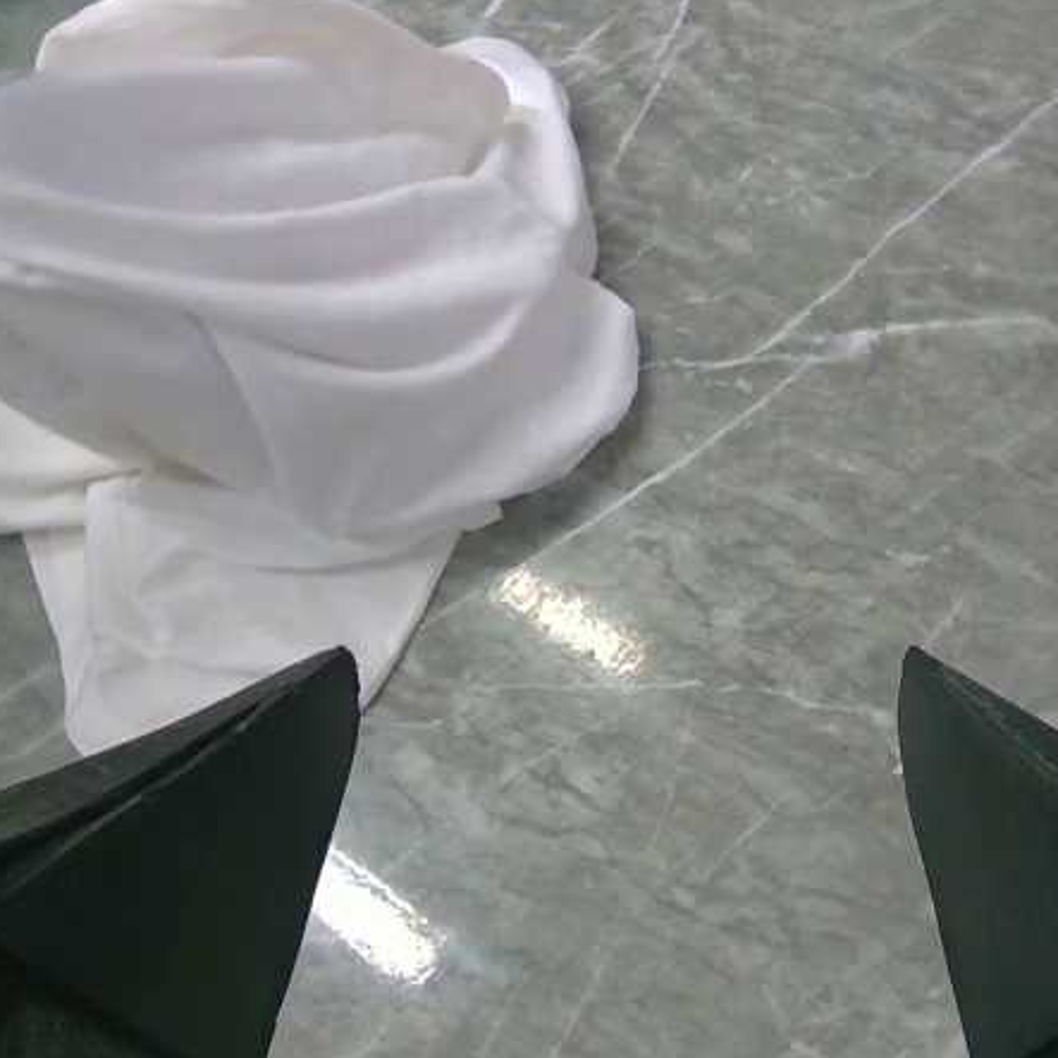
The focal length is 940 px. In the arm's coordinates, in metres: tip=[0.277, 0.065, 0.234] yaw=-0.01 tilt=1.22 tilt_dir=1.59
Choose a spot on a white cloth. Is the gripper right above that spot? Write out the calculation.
White cloth: pixel (273, 318)
Where the gripper would land: (704, 806)
Gap right in the image ≈ -0.125 m
Gap up in the image ≈ 0.138 m
Image right, in the arm's axes = (cos(yaw), sin(yaw)) = (cos(-0.01), sin(-0.01)) = (1.000, -0.010)
Image up, in the arm's axes = (-sin(yaw), cos(yaw)) = (0.010, 1.000)
Move = gap right × image right + gap up × image up = -0.125 × (1.000, -0.010) + 0.138 × (0.010, 1.000) = (-0.124, 0.139) m
Goal = tip + move = (0.277, 0.065) + (-0.124, 0.139) = (0.153, 0.204) m
Distance to move = √((-0.124)² + 0.139²) = 0.186 m
Lined up (within 0.02 m)? 0.186 ≥ 0.02, so no
